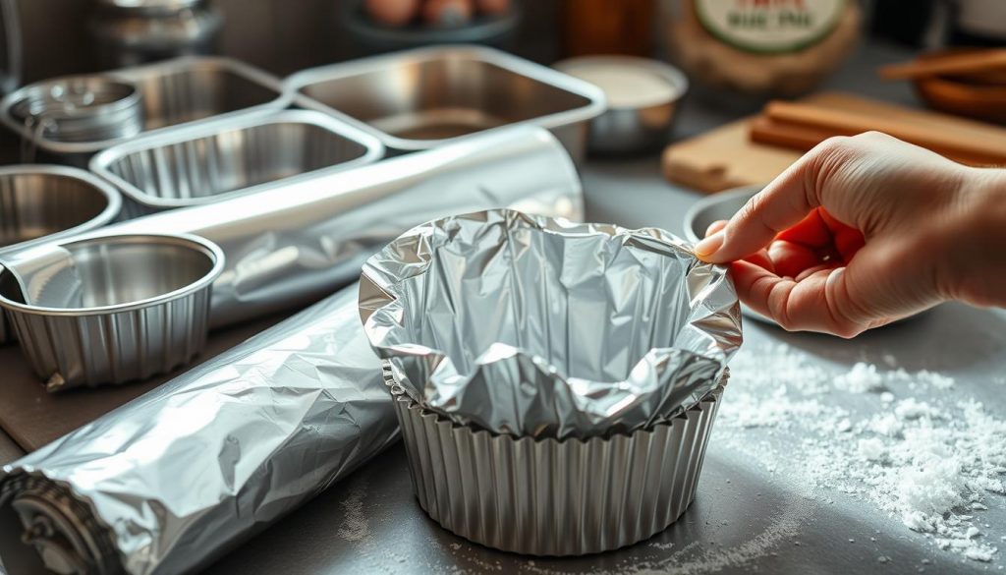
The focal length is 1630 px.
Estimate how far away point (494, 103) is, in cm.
90.5
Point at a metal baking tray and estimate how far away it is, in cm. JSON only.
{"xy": [448, 96], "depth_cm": 91.0}
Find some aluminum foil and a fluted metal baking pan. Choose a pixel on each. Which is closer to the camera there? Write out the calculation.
Aluminum foil: pixel (547, 324), depth: about 64.8 cm
Fluted metal baking pan: pixel (553, 480), depth: about 55.1 cm
Comparison: 55.1 < 64.8
Answer: fluted metal baking pan
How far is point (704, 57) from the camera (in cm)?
92.3
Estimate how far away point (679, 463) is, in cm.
56.9
